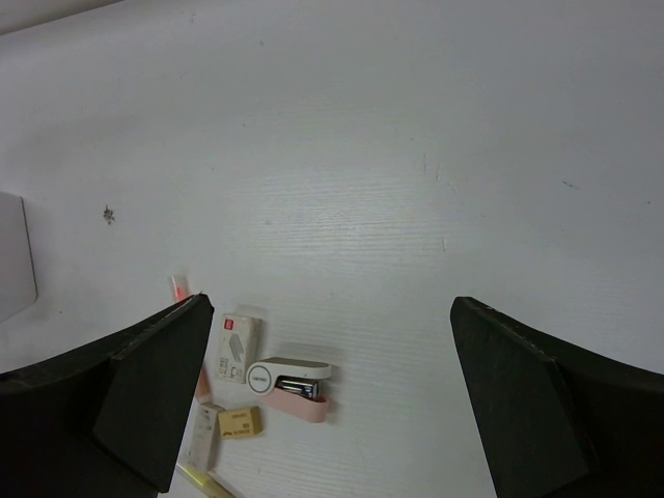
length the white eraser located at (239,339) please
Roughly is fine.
~5 cm
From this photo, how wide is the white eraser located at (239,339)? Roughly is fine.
~3 cm
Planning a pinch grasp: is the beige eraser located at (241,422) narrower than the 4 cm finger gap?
Yes
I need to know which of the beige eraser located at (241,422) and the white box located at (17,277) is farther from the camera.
The white box
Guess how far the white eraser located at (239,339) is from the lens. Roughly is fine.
~34 cm
